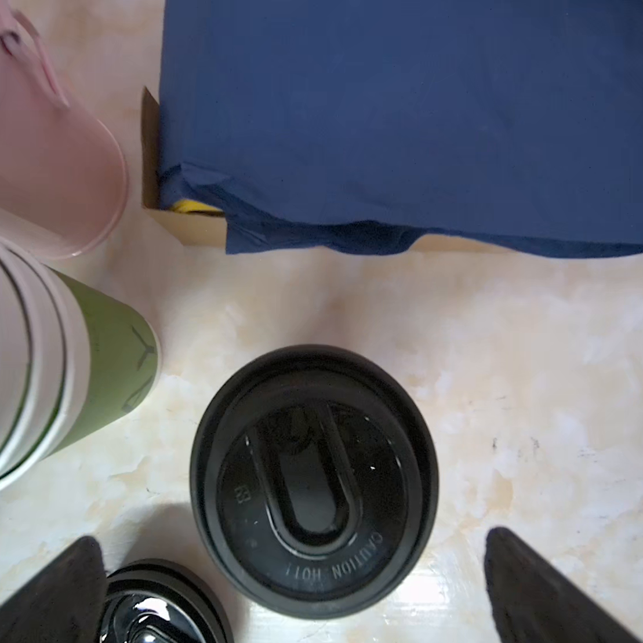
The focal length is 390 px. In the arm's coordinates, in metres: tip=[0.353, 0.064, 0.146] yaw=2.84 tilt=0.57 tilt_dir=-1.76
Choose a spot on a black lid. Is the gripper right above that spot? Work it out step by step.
Black lid: pixel (314, 456)
Going straight down, the gripper lands at: (304, 511)
Offset right in the image ≈ 0.003 m
Offset up in the image ≈ 0.017 m
Image right, in the arm's axes = (cos(yaw), sin(yaw)) = (cos(2.84), sin(2.84)) = (-0.955, 0.297)
Image up, in the arm's axes = (-sin(yaw), cos(yaw)) = (-0.297, -0.955)
Move = offset right × image right + offset up × image up = 0.003 × (-0.955, 0.297) + 0.017 × (-0.297, -0.955) = (-0.008, -0.015) m
Goal = tip + move = (0.353, 0.064) + (-0.008, -0.015) = (0.345, 0.049) m
Length of the move = √((-0.008)² + (-0.015)²) = 0.017 m
Lined up (within 0.02 m)? 0.017 < 0.02, so yes
